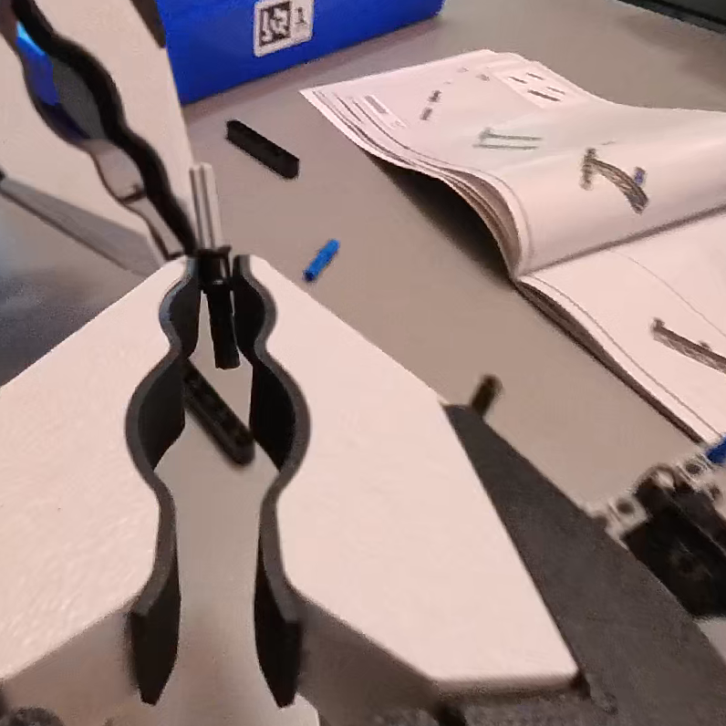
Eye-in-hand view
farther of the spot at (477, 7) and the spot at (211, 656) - The spot at (477, 7)
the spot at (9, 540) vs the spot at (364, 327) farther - The spot at (364, 327)
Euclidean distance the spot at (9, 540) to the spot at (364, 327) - 8 inches
